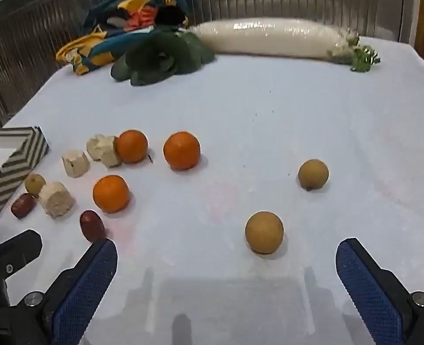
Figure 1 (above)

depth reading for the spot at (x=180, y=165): 9.5 in
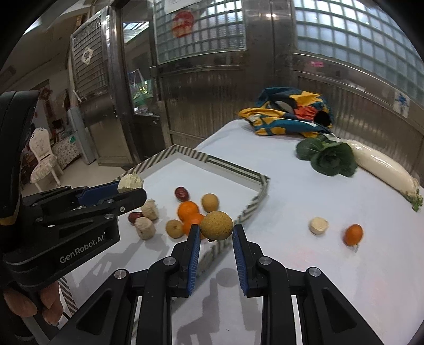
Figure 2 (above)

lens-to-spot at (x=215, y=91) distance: 27.9 in
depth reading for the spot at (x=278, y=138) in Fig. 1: 10.6 in
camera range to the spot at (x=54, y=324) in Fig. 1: 2.3 in
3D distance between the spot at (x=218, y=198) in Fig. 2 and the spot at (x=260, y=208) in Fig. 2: 2.7 in
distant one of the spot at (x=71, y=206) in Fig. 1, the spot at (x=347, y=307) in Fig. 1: the spot at (x=71, y=206) in Fig. 1
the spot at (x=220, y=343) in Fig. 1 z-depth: 5.4 in
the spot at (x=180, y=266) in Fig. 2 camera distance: 3.0 in
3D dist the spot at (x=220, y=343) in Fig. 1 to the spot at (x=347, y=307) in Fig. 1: 3.2 in
